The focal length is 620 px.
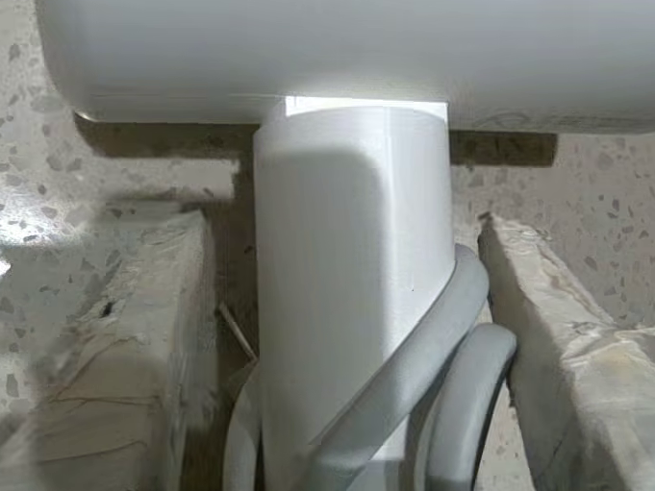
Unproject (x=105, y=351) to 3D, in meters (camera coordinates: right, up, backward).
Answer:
(-0.032, -0.015, -0.087)

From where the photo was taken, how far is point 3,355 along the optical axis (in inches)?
4.84

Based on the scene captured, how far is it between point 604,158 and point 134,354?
0.149 meters

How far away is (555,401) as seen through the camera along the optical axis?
0.091 m

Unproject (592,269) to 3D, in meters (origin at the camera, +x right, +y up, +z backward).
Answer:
(0.075, -0.007, -0.179)

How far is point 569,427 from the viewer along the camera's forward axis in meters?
0.087

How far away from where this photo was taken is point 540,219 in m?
0.174

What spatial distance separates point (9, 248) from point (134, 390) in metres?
0.062

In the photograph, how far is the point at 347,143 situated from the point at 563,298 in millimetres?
46

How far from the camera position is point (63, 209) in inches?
5.13

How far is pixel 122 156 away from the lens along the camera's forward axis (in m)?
0.136

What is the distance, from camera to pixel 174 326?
0.094m

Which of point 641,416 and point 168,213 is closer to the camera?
point 641,416

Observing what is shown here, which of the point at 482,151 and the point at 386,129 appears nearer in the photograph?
the point at 386,129

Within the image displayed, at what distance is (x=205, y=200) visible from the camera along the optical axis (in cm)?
14.3

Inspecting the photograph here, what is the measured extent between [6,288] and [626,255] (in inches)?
6.46
